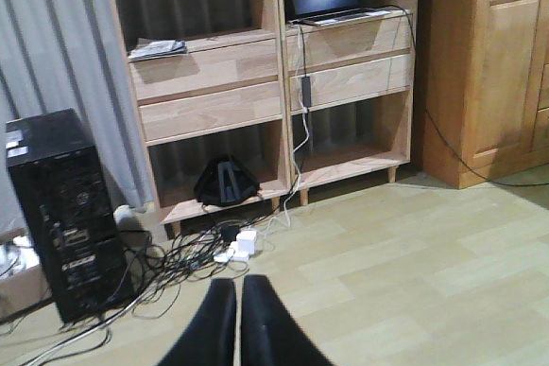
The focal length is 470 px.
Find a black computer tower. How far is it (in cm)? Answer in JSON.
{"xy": [66, 213], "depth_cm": 143.2}
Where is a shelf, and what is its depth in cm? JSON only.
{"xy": [207, 90], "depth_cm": 174.9}
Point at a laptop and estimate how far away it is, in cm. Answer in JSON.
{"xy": [330, 6], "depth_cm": 194.2}
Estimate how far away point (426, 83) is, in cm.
209.7
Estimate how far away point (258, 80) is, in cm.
179.0
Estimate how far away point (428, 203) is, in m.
2.01
